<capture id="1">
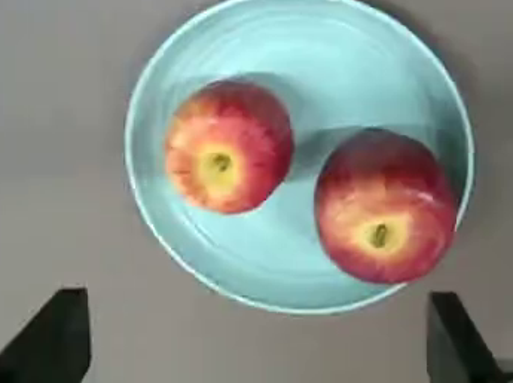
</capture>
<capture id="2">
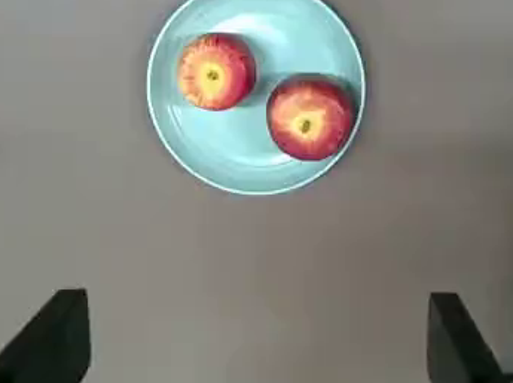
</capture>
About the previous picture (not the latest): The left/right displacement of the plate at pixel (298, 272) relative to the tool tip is 0.3 inches to the right.
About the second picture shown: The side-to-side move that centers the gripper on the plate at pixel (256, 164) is 1.3 inches to the left.
